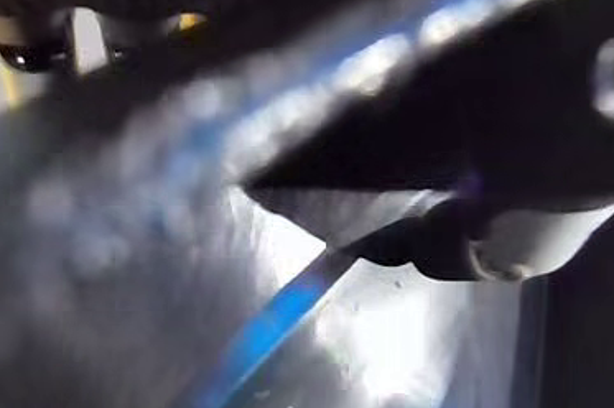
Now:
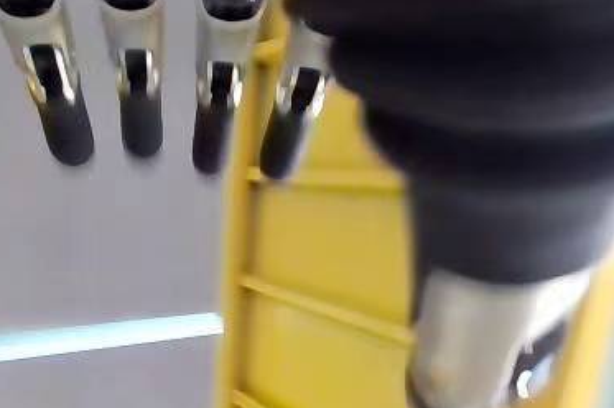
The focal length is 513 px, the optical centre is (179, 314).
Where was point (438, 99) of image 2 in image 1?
on the gripper
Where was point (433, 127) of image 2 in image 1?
on the gripper
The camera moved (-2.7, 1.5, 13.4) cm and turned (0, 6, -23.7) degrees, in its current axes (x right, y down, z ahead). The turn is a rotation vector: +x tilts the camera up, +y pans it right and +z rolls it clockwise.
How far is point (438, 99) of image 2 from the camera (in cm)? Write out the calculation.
Same point in image 1: it moves with the camera, so can't triangulate
Depth ≈ 6.2 cm
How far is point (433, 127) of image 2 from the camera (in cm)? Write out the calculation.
Same point in image 1: it moves with the camera, so can't triangulate
Depth ≈ 6.8 cm
